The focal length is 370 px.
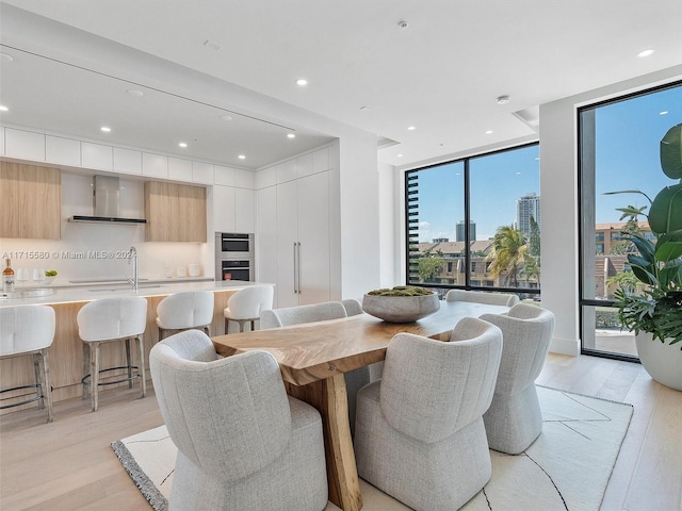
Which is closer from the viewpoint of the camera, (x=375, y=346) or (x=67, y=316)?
(x=375, y=346)

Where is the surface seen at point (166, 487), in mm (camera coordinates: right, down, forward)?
(-855, 1138, 1822)

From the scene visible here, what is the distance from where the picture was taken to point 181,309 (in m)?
3.24

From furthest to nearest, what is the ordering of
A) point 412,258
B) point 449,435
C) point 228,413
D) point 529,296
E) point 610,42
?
point 412,258 → point 529,296 → point 610,42 → point 449,435 → point 228,413

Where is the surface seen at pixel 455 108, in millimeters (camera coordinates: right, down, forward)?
(1294, -1667, 4191)

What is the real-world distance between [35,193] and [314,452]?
4.96 metres

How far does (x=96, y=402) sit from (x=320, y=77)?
3.27 meters

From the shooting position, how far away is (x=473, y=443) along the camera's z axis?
5.56 feet

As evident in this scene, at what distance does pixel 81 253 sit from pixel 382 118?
4512mm

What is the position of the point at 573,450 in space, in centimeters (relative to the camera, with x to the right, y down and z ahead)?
(131, 110, 208)

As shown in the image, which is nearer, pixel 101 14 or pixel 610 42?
pixel 101 14

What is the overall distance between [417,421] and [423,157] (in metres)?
5.46

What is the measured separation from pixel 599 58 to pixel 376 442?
3.59 m

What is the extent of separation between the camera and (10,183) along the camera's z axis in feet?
14.2

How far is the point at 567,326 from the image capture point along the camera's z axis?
4078mm

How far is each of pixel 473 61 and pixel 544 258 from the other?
2319 mm

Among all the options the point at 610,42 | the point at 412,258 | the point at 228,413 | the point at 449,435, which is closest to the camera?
the point at 228,413

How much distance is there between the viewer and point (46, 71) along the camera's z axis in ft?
9.95

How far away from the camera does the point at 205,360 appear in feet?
5.49

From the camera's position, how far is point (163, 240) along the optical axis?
18.5ft

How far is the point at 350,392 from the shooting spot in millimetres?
2287

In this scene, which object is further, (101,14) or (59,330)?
(59,330)

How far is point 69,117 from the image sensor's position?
13.1ft
